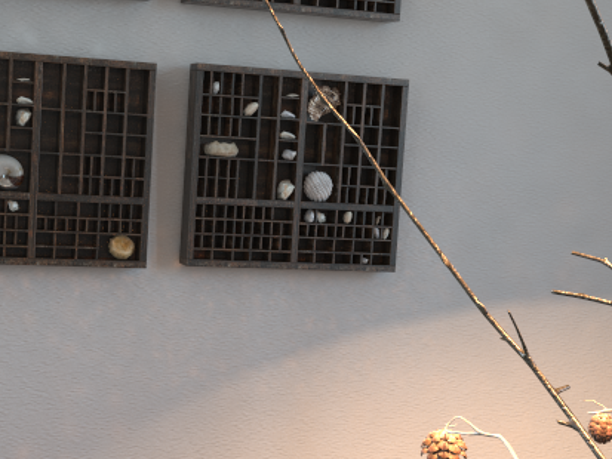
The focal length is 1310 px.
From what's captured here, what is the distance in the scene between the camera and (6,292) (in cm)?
263

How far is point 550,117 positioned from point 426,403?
0.71m

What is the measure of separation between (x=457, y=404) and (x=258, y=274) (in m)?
0.56

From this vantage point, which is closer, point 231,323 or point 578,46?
point 231,323

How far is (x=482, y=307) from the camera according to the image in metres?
0.79

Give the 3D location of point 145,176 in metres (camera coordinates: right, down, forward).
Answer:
(-0.32, -0.11, 2.64)

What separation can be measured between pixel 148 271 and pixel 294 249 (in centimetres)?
31

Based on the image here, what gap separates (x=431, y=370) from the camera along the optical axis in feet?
9.67

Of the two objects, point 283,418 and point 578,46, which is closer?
point 283,418

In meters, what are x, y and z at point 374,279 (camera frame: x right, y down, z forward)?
(0.15, 0.11, 2.89)

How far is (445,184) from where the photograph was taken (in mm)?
2941

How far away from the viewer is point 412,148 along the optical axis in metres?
2.91

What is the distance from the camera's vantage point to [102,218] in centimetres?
262

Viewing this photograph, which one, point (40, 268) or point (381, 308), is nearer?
point (40, 268)

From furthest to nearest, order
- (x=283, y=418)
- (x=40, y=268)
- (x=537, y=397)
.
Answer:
(x=537, y=397)
(x=283, y=418)
(x=40, y=268)

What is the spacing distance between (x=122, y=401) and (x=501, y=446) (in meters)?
0.90

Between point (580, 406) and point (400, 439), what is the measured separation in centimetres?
46

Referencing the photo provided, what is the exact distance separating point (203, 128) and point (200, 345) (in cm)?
46

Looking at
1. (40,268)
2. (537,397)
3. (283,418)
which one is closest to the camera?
(40,268)

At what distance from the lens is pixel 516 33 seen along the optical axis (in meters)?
2.99

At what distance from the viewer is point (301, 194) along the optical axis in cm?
281

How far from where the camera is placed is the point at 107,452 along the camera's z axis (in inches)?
106

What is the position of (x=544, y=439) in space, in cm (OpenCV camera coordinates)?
(55, 49, 305)
